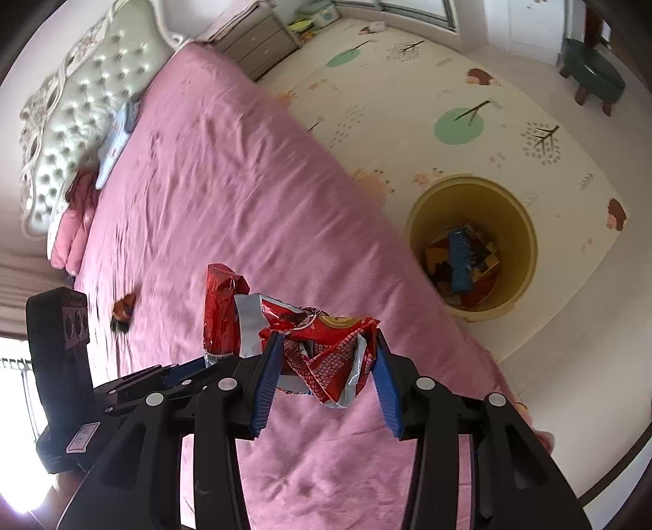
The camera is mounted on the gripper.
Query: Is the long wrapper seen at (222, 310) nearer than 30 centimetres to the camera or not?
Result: Yes
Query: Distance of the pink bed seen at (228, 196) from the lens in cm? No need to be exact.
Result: 35
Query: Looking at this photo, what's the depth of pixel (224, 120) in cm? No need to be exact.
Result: 40
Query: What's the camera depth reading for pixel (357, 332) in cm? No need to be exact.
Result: 11
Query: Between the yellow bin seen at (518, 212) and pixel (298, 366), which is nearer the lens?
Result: pixel (298, 366)
